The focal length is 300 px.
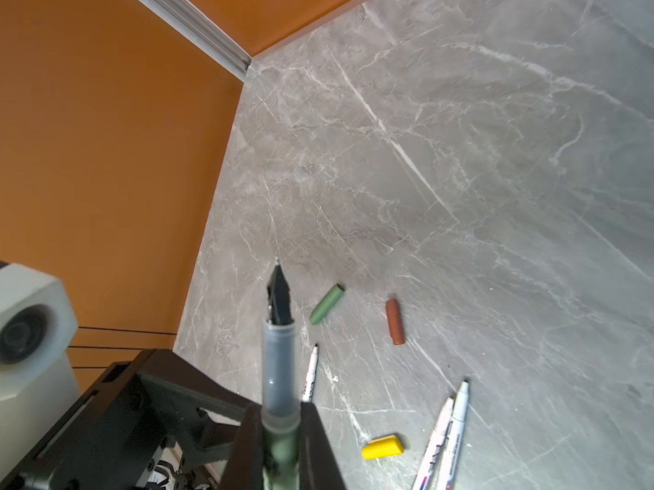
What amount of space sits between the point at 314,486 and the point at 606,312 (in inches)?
10.49

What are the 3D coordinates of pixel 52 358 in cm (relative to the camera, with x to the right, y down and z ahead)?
(-10.0, 3.9, 9.7)

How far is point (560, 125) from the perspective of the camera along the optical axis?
0.945ft

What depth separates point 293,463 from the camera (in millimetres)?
83

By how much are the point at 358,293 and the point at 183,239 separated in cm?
46.7

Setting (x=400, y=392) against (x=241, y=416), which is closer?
(x=241, y=416)

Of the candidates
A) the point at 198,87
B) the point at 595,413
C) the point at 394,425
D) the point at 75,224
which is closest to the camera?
the point at 595,413

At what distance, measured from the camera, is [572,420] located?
240mm

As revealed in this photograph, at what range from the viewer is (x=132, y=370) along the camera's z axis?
14.4 cm

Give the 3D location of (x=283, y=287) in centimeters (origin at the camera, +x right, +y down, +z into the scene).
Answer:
(-1.2, 1.0, 7.7)

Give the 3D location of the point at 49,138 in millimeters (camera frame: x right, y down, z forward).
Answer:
(-473, -171, 454)

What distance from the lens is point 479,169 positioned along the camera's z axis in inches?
12.52

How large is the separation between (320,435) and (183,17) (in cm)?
76.8

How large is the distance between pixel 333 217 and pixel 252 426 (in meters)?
0.346

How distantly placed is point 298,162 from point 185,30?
0.413 metres

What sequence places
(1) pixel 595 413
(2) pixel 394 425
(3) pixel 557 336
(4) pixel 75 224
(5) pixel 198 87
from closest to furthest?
(1) pixel 595 413, (3) pixel 557 336, (2) pixel 394 425, (4) pixel 75 224, (5) pixel 198 87

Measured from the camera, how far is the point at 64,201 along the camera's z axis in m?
0.479

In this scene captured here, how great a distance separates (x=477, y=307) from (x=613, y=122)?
0.545ft

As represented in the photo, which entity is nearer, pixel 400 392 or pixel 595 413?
pixel 595 413

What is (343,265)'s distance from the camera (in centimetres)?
38.6

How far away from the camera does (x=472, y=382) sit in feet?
0.915

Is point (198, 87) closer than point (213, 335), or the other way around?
point (213, 335)

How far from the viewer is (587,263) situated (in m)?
0.256
